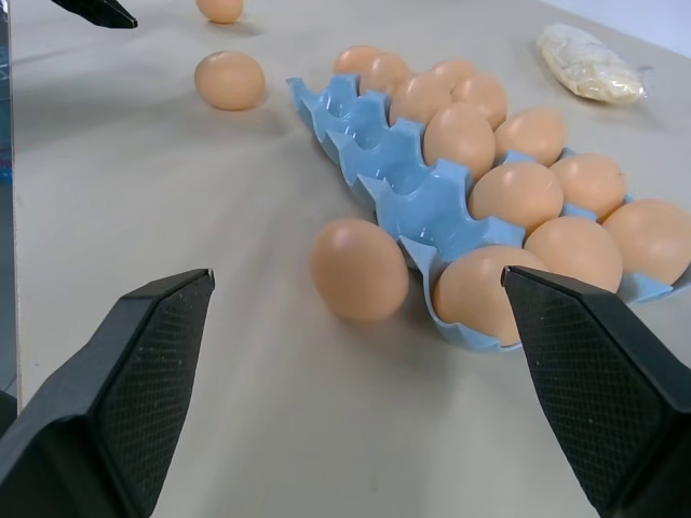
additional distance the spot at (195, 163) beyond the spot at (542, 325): 18cm
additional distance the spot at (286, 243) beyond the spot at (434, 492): 8cm
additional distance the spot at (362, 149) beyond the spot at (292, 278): 5cm
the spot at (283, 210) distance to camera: 24cm
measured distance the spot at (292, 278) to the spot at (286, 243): 3cm
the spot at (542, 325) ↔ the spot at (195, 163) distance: 23cm
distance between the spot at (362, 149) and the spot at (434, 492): 18cm
